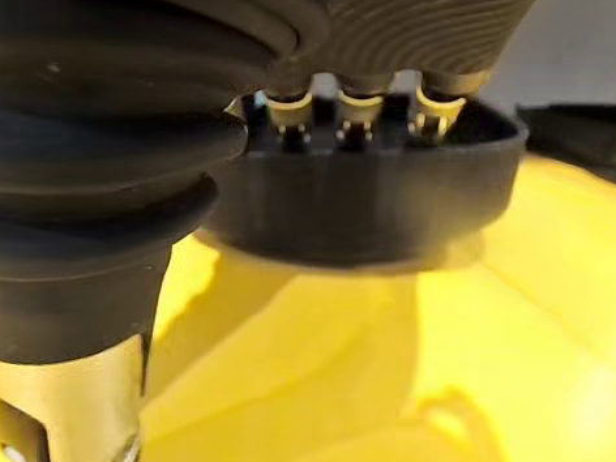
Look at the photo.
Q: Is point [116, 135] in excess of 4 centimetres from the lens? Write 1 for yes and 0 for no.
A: 1
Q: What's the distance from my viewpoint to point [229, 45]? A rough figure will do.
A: 6 centimetres
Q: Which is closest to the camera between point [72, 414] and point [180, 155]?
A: point [180, 155]
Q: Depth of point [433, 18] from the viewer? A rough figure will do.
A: 7 centimetres
